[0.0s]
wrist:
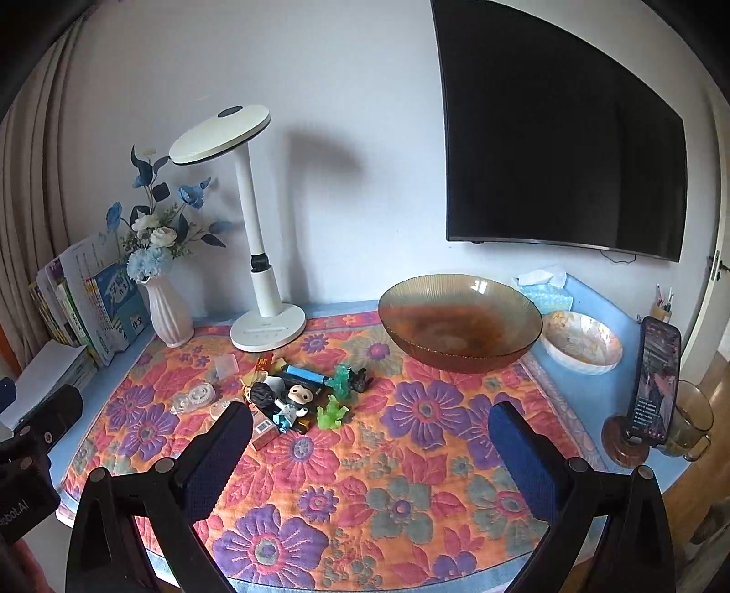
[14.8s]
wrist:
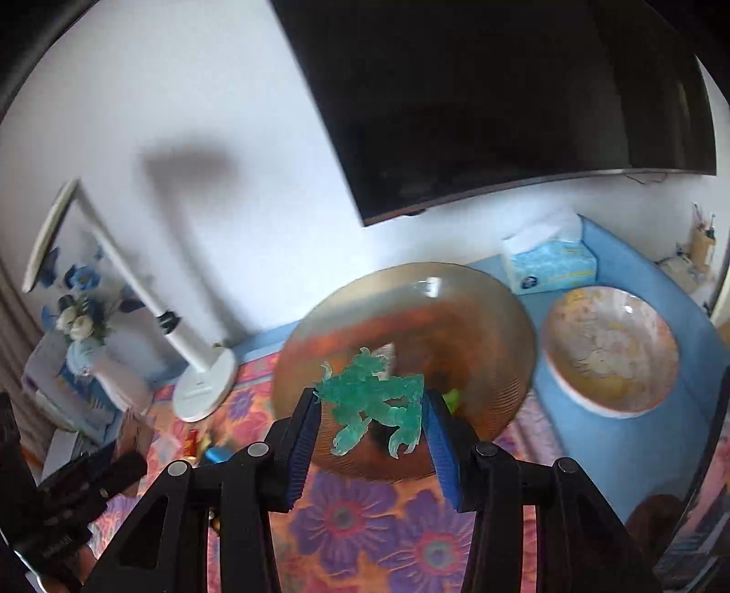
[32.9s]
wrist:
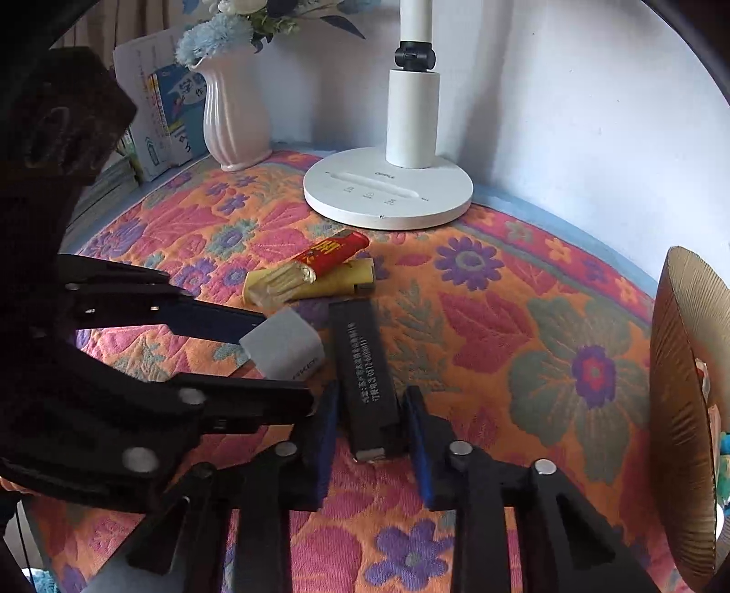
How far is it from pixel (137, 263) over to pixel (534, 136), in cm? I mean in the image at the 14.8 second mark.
64.3
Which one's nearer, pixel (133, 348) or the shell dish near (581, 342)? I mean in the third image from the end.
shell dish near (581, 342)
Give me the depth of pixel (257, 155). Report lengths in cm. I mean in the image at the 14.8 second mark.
31.4
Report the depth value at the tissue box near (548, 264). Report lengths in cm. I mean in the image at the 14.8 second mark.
31.8
